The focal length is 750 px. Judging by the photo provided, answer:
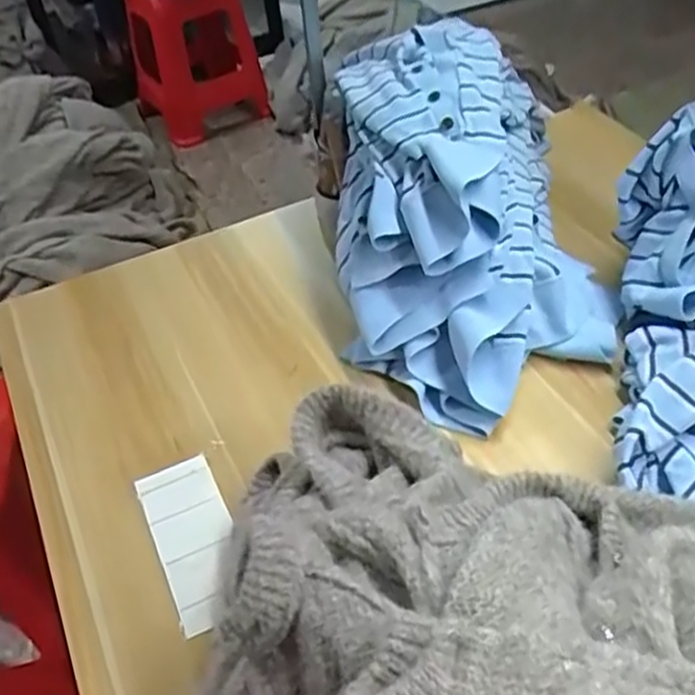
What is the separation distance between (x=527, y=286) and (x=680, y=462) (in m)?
0.246

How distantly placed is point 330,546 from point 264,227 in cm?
63.9

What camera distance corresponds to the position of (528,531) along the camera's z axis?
0.524m

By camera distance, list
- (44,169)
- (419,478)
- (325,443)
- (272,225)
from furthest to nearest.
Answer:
(44,169) > (272,225) > (325,443) > (419,478)

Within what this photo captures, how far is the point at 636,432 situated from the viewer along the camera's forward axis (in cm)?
68.9

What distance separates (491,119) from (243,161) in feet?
6.185

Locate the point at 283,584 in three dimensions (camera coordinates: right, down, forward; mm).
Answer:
(-42, 158, 500)

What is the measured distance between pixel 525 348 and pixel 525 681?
0.450 meters

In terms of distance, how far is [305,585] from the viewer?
0.499 metres

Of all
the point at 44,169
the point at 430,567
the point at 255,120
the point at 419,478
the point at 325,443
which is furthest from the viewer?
the point at 255,120

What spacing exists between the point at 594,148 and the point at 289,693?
1.115m

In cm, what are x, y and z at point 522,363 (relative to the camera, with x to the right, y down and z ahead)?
(19.1, 1.7, 80.9)

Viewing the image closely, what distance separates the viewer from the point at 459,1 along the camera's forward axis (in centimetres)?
258.6

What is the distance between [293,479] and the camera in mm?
671

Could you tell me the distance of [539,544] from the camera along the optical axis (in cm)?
51.7

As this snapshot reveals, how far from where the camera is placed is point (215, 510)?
0.747 metres

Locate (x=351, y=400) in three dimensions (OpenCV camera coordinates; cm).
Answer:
(0.4, 4.8, 67.8)

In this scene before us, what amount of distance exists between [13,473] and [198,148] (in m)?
1.733

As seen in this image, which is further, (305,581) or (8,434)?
(8,434)

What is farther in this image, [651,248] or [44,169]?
[44,169]

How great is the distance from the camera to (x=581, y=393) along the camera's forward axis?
86.1 centimetres

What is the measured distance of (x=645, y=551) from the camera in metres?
0.517

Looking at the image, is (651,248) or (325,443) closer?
(325,443)
